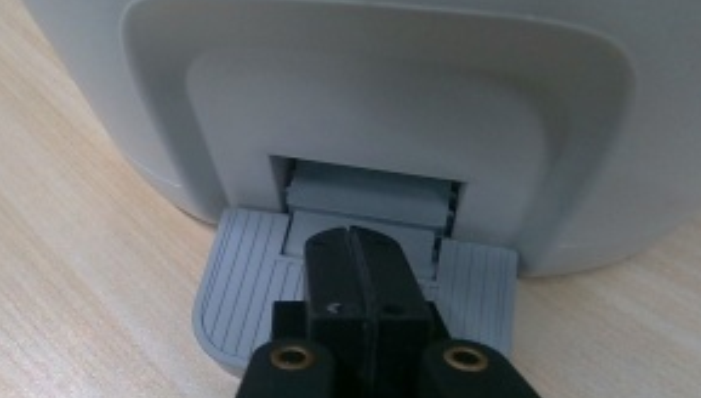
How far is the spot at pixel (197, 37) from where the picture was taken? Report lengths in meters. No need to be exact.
0.08m
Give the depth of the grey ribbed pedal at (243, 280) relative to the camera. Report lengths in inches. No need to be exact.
4in
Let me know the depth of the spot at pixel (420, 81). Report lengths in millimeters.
81mm
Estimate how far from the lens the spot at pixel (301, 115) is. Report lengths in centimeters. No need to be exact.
9cm
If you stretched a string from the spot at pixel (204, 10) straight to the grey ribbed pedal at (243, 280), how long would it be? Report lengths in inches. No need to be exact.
2in
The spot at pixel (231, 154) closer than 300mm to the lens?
Yes
